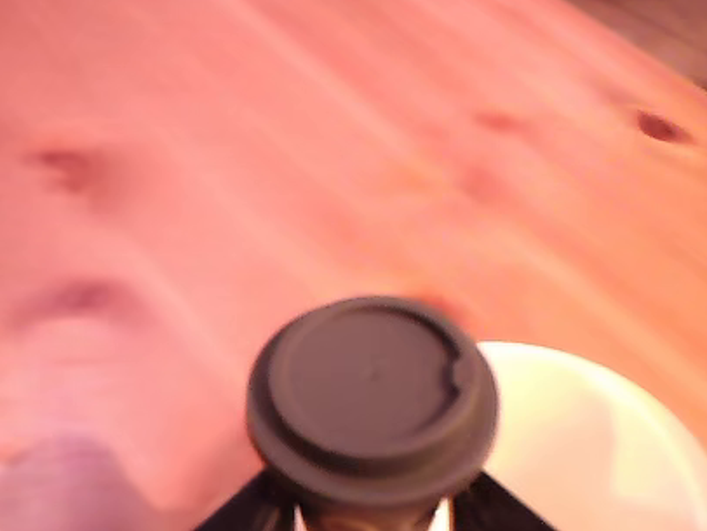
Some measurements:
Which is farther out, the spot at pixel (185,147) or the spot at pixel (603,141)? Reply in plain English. The spot at pixel (603,141) is further away.
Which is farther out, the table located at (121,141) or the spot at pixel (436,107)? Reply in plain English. The spot at pixel (436,107) is further away.
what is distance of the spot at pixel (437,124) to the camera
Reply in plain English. Roughly 15.0 inches from the viewpoint.
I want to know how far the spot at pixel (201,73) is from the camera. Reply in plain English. Looks like 14.8 inches.
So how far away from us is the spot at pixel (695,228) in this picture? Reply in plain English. Roughly 14.2 inches.
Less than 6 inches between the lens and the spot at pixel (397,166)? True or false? false
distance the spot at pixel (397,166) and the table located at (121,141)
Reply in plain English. 4.8 inches or so.
